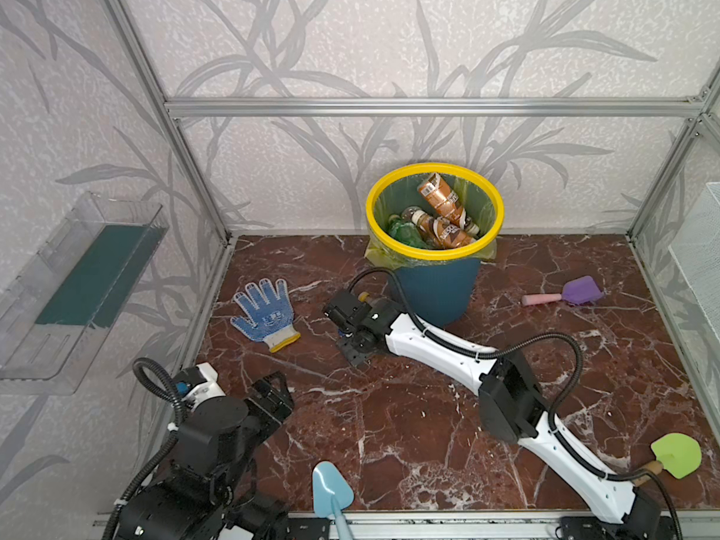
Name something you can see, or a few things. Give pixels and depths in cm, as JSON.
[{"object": "blue dotted work glove", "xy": [271, 321], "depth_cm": 104.5}, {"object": "purple pink toy scoop", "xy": [579, 291], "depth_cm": 110.2}]
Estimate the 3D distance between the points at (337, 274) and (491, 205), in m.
0.463
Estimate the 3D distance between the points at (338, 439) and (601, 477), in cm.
48.6
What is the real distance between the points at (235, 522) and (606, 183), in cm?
112.7
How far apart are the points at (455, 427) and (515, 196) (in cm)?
64.4
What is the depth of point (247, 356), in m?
0.990
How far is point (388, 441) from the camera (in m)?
0.868
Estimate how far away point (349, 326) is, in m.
0.763
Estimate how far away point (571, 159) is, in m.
1.113
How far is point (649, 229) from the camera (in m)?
1.231
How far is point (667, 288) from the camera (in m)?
1.159
